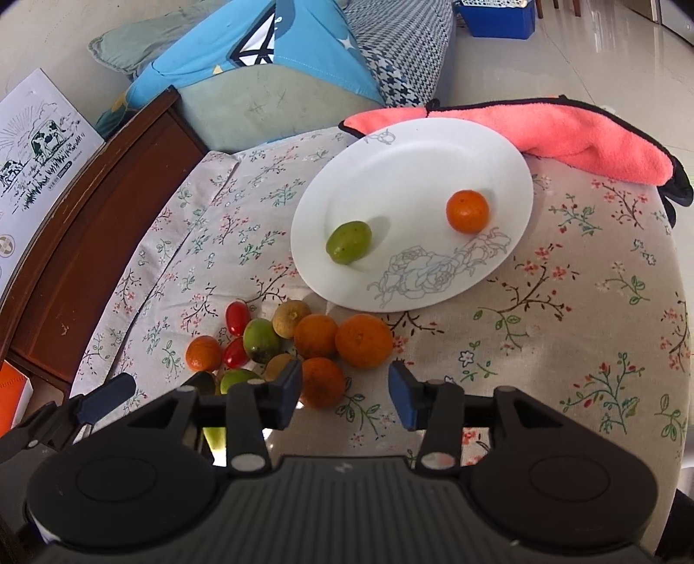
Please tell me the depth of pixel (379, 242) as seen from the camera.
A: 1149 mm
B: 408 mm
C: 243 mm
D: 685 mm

C: 243 mm

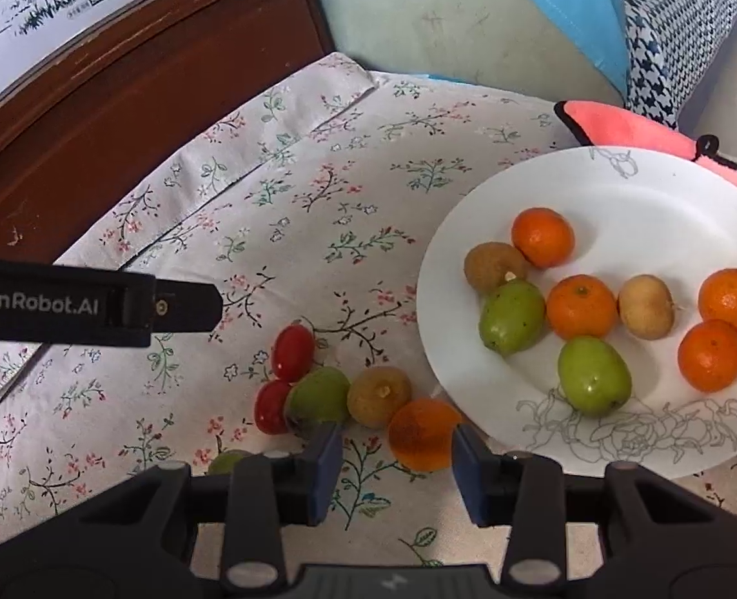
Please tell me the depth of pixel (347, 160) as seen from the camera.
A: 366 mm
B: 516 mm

A: 366 mm

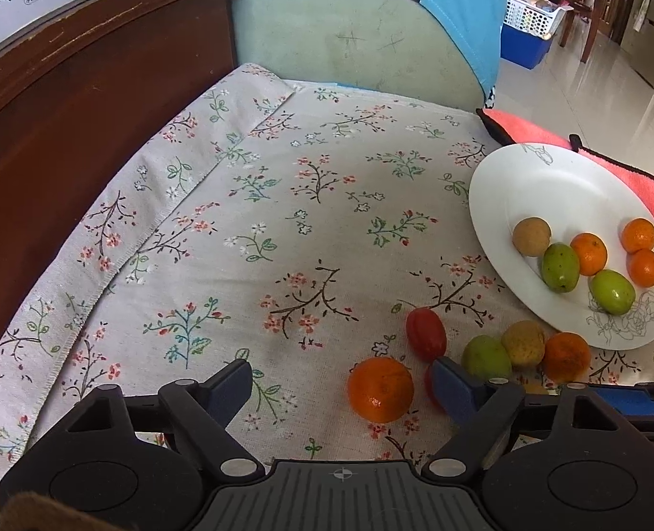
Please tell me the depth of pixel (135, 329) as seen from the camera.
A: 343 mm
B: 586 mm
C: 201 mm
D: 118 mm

C: 201 mm

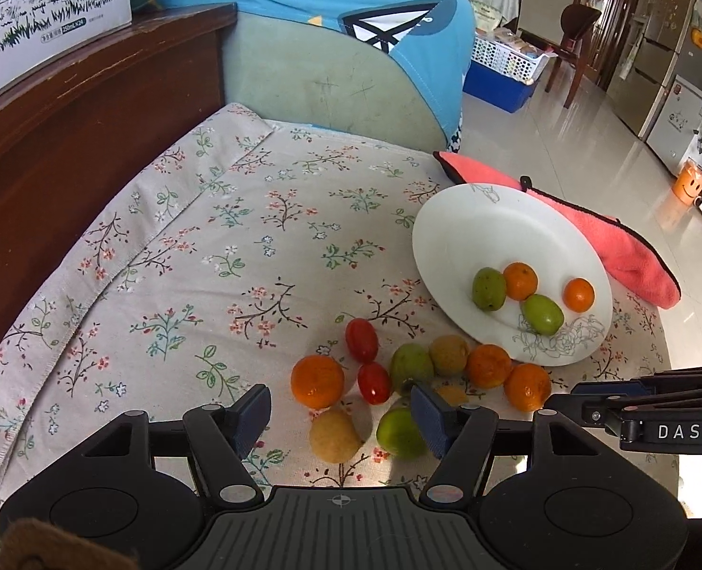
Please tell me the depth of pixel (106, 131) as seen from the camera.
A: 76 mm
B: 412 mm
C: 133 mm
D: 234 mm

D: 234 mm

